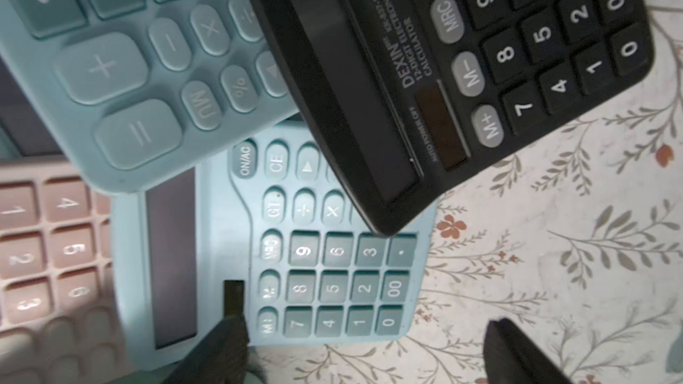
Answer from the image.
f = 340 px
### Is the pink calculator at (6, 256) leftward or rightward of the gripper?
Pretty sure it's left.

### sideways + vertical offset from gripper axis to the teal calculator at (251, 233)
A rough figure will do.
Move the gripper 6cm to the left and 2cm down.

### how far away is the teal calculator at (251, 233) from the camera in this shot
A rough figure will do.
I'd say 16cm.

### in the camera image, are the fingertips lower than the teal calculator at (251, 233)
Yes.

